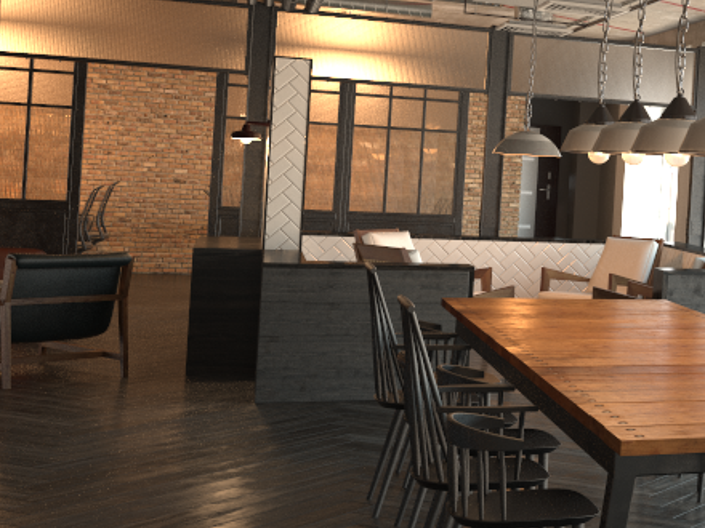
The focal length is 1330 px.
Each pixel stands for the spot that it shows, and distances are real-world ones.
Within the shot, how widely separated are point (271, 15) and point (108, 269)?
3.77m

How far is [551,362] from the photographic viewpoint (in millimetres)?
4897

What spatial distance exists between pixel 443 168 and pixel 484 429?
983 centimetres

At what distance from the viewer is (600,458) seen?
12.8 feet

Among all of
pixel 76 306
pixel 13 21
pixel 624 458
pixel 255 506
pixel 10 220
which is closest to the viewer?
pixel 624 458

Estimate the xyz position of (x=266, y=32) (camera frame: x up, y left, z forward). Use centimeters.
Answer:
(200, 69, 1282)

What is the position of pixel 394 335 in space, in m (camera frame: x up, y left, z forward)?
(-0.31, -0.18, 6.32)

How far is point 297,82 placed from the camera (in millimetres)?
9857

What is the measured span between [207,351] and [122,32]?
3.85 m

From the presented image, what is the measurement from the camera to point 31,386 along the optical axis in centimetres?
953

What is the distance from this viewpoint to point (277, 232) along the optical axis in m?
9.93

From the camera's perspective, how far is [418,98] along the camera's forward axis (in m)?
14.0

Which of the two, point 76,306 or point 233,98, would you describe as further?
point 233,98

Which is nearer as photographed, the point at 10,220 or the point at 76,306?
the point at 76,306

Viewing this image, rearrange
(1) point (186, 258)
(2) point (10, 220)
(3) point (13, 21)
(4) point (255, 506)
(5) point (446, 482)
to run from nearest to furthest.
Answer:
1. (5) point (446, 482)
2. (4) point (255, 506)
3. (3) point (13, 21)
4. (2) point (10, 220)
5. (1) point (186, 258)

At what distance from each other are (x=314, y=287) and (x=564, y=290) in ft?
13.4

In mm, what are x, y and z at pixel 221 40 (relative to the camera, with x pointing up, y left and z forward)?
(1911, 1032, 12809)

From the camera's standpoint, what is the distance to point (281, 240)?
9934mm

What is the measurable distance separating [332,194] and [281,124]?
13.6 feet

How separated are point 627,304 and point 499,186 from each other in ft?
20.1

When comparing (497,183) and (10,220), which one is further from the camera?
(10,220)

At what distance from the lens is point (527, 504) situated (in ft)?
13.8

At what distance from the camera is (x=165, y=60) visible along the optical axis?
1280 cm
